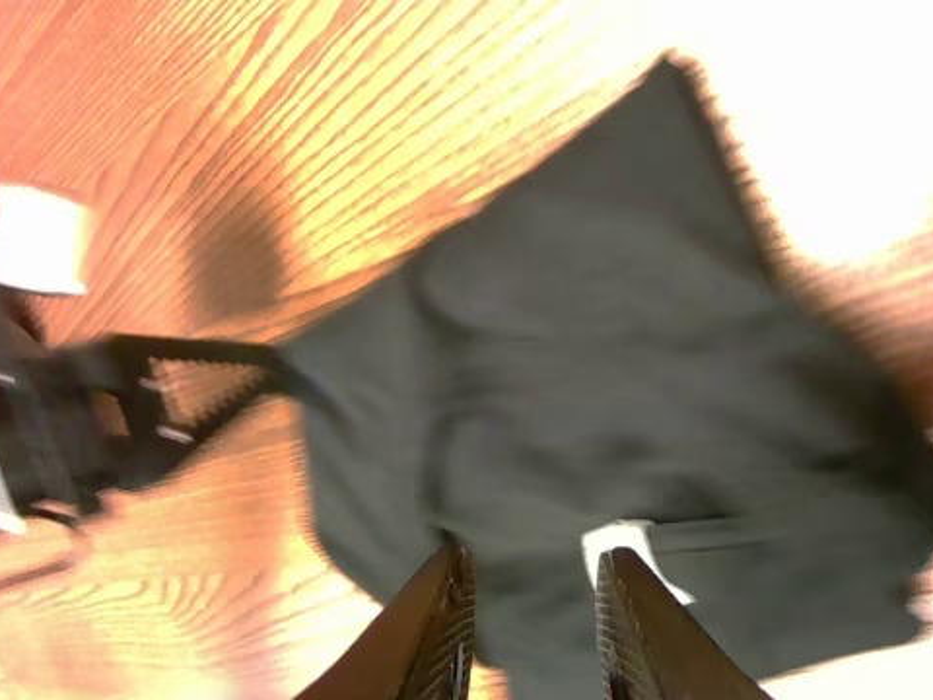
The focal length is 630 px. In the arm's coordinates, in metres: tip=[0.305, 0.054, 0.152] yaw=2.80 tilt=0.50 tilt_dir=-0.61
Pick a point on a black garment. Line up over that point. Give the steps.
Black garment: pixel (580, 378)
Where the gripper would land: (739, 327)
Offset right in the image ≈ -0.064 m
Offset up in the image ≈ -0.030 m
Image right, in the arm's axes = (cos(yaw), sin(yaw)) = (cos(2.80), sin(2.80)) = (-0.942, 0.335)
Image up, in the arm's axes = (-sin(yaw), cos(yaw)) = (-0.335, -0.942)
Move = offset right × image right + offset up × image up = -0.064 × (-0.942, 0.335) + (-0.030) × (-0.335, -0.942) = (0.070, 0.007) m
Goal = tip + move = (0.305, 0.054) + (0.070, 0.007) = (0.375, 0.061) m
Distance to move = √(0.070² + 0.007²) = 0.070 m
Lined up before the move (within 0.02 m)? 0.070 ≥ 0.02, so no
